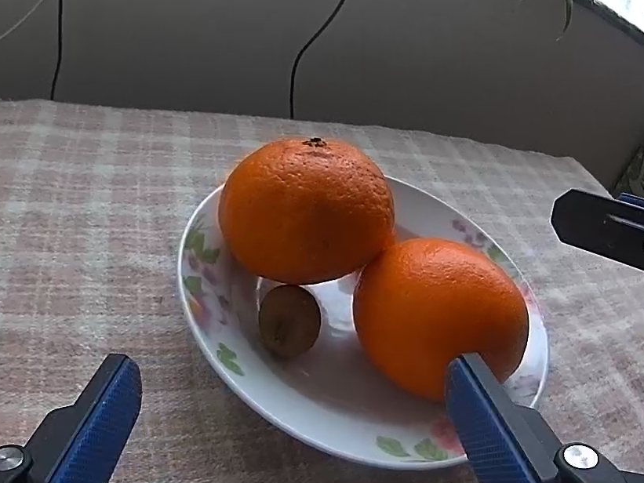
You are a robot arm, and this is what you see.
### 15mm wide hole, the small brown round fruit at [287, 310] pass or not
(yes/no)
no

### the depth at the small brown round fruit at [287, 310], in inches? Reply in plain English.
The distance from the camera to the small brown round fruit at [287, 310] is 7.6in.

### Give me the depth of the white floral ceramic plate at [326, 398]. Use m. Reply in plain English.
Looking through the camera, the white floral ceramic plate at [326, 398] is about 0.181m away.

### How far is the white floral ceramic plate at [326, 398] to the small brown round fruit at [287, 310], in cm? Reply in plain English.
Taking depth into account, the white floral ceramic plate at [326, 398] and the small brown round fruit at [287, 310] are 3.9cm apart.

